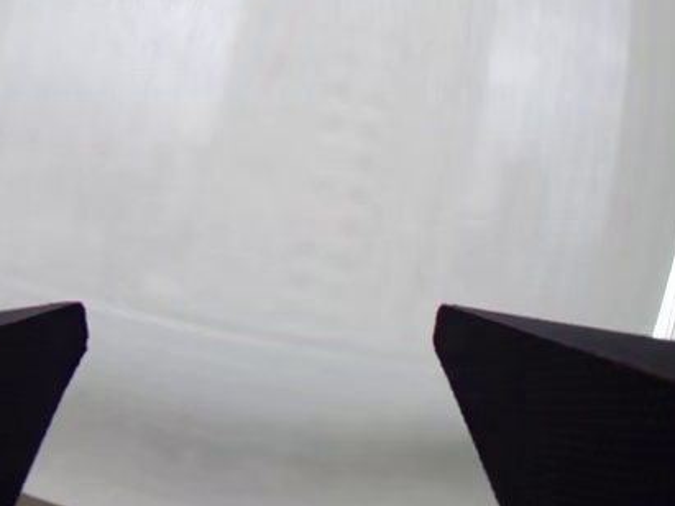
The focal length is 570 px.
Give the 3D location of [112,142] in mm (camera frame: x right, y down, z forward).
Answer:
(-227, -109, 530)

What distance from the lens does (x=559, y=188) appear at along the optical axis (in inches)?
24.25

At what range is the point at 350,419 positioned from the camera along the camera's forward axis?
61.6 centimetres

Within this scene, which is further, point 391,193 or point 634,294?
point 634,294

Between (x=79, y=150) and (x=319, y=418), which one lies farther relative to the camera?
(x=319, y=418)

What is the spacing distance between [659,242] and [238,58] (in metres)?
0.568

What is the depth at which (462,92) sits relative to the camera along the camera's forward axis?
22.82 inches

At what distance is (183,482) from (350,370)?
23.1cm

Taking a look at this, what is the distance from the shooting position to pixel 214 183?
553mm

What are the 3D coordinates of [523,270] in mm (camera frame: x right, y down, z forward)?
(212, 24, 623)

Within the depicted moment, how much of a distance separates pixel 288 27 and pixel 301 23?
0.56 inches

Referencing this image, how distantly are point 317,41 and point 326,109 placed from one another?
0.070 m

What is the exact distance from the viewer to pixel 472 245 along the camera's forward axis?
0.608 metres

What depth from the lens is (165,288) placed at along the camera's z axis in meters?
0.562

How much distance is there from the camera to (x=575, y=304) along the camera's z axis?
64.3 centimetres

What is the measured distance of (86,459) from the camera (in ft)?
1.886

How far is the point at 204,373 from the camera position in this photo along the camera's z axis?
0.582 m

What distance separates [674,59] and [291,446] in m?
0.678

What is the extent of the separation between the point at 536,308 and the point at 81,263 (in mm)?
508

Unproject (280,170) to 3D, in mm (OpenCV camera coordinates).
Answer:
(-58, -83, 562)

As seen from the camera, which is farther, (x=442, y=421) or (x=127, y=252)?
(x=442, y=421)
